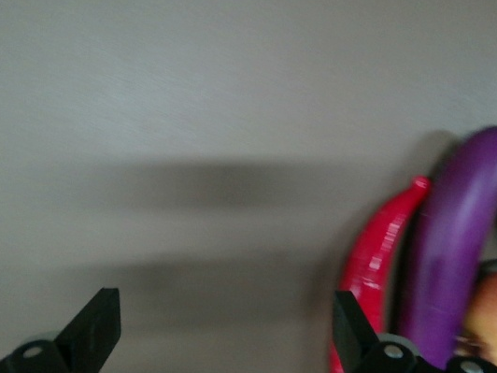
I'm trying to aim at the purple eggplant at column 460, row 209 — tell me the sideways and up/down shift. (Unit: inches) 5.3 right and 1.1 up
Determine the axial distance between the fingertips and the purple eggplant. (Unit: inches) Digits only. 2.0
